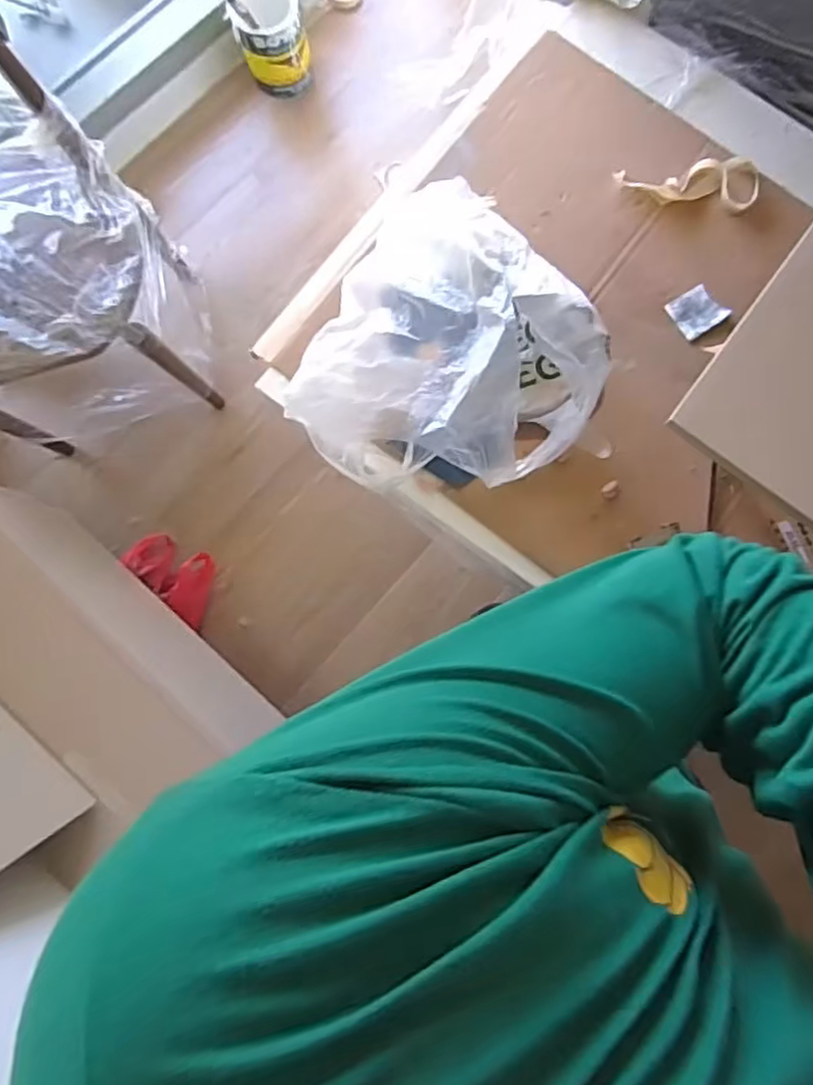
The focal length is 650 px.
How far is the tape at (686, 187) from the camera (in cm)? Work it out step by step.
Edge pixels: (614, 183), (760, 183)
Physical size ≈ 19.3 cm
Apparent size = 760 − 614 = 146 px
Depth = focal length × physical size / apparent size = 650 × 19.3 / 146 = 85.9 cm
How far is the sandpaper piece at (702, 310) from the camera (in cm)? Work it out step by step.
Edge pixels: (683, 338), (729, 308)
Physical size ≈ 7.0 cm
Apparent size = √((729 − 683)² + (338 − 308)²) = 55 px
Depth = focal length × physical size / apparent size = 650 × 7.0 / 55 = 82.7 cm
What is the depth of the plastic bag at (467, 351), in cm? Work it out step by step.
Edge pixels: (525, 236), (341, 470)
Physical size ≈ 34.6 cm
Apparent size = √((525 − 341)² + (470 − 236)²) = 298 px
Depth = focal length × physical size / apparent size = 650 × 34.6 / 298 = 75.5 cm
